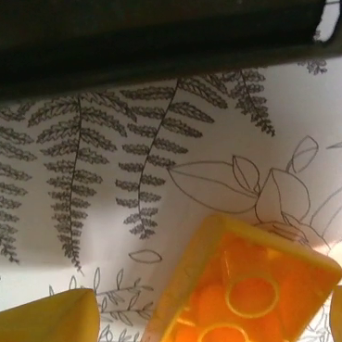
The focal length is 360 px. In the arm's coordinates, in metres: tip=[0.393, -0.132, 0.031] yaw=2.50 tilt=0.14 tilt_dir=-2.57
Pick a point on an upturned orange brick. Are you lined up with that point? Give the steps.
Upturned orange brick: pixel (233, 320)
Spot straight below the gripper: (214, 303)
Error right in the picture ~ 0.004 m
Error up in the picture ~ -0.001 m
Picture right, in the arm's axes = (cos(yaw), sin(yaw)) = (cos(2.50), sin(2.50)) = (-0.801, 0.598)
Picture up, in the arm's axes = (-sin(yaw), cos(yaw)) = (-0.598, -0.801)
Move = error right * picture right + error up * picture up = 0.004 * (-0.801, 0.598) + (-0.001) * (-0.598, -0.801) = (-0.003, 0.003) m
Goal = tip + move = (0.393, -0.132) + (-0.003, 0.003) = (0.390, -0.129) m
Distance to move = sqrt((-0.003)**2 + 0.003**2) = 0.004 m
Lined up (within 0.02 m)? 0.004 < 0.02, so yes
